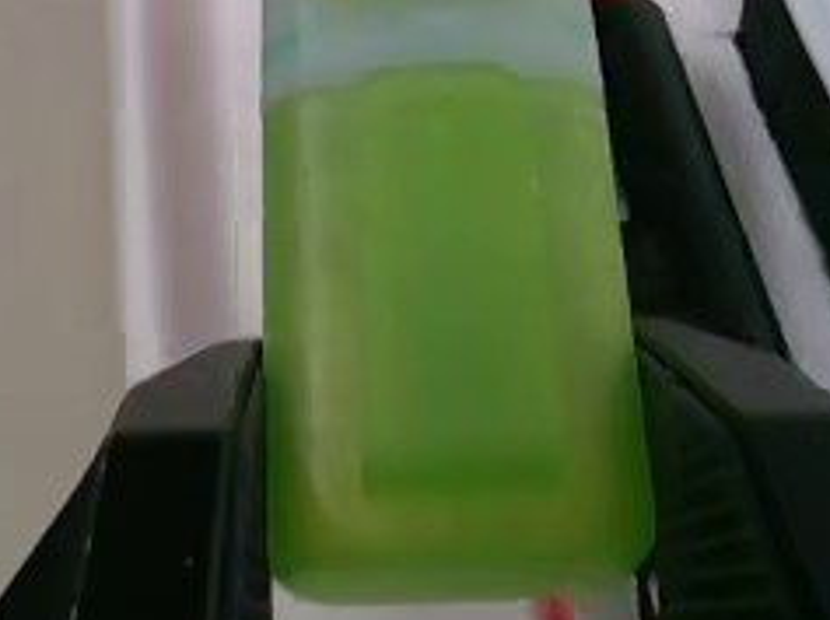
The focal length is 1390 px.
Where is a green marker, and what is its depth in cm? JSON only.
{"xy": [457, 443], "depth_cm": 9.0}
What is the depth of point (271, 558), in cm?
9.1
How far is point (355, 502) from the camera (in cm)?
9.0
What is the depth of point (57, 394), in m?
0.166
